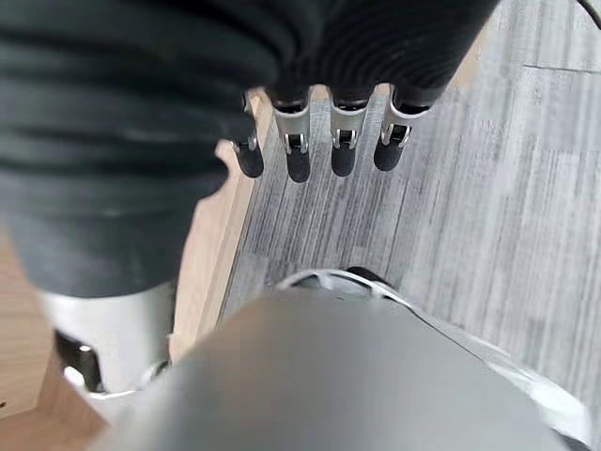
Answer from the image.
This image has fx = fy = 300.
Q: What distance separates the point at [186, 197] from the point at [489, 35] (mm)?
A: 815
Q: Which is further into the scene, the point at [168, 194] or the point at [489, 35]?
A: point at [489, 35]
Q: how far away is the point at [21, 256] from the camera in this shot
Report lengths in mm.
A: 62
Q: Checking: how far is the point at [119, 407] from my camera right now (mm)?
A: 92
